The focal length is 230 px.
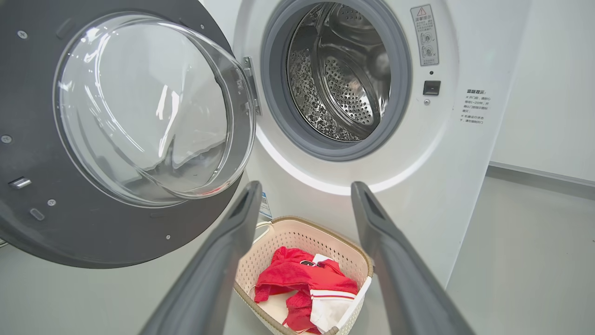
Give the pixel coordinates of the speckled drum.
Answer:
(339, 79)

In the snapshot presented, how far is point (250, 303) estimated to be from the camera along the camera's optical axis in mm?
405

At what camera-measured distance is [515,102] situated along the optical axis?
0.708 meters

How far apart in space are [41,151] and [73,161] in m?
0.029

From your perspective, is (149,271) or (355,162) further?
(149,271)

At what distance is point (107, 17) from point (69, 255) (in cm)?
28.6

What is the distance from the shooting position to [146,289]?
2.072ft

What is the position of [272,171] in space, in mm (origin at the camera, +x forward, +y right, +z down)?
(628, -67, -40)

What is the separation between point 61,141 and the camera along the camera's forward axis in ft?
0.774

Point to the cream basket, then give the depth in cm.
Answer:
(297, 237), 60.9 cm

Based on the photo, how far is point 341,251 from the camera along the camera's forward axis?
0.524m

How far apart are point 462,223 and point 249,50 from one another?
53.9cm

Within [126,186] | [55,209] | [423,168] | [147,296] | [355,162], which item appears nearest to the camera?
[55,209]

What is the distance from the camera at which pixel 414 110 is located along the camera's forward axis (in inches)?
14.32

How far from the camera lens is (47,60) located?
217 millimetres

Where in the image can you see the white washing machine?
[446,153]

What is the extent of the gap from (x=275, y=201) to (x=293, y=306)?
300 millimetres

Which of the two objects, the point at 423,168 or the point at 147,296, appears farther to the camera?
the point at 147,296

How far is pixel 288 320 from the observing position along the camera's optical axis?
487 millimetres

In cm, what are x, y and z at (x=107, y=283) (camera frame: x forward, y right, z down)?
(66.6, -56.8, 29.0)
